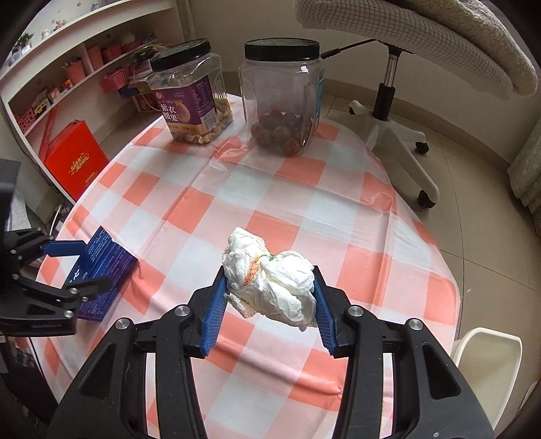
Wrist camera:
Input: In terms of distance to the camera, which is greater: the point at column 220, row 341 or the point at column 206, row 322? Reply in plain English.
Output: The more distant is the point at column 220, row 341.
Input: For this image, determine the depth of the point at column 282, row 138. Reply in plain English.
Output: It's 10.9 in away.
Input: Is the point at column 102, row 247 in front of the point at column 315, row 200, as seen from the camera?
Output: Yes
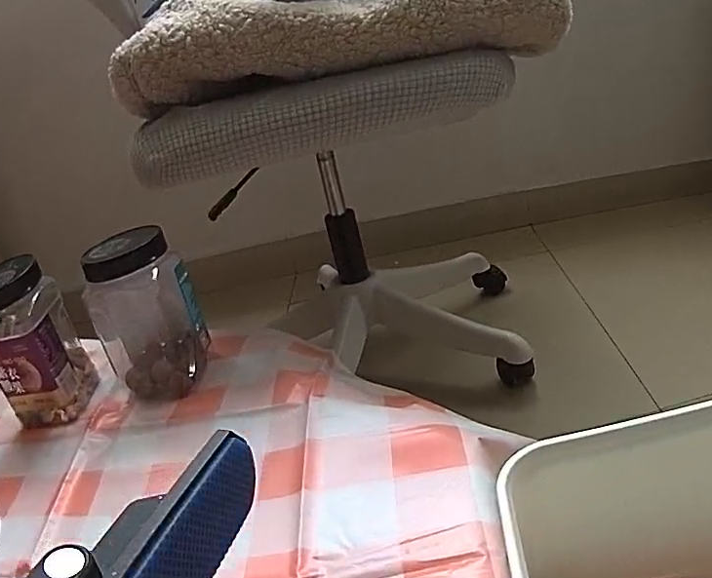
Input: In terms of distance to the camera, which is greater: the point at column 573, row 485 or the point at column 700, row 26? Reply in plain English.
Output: The more distant is the point at column 700, row 26.
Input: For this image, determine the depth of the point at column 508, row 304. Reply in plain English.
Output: It's 44.0 in away.
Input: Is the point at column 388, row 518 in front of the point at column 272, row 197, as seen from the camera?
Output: Yes
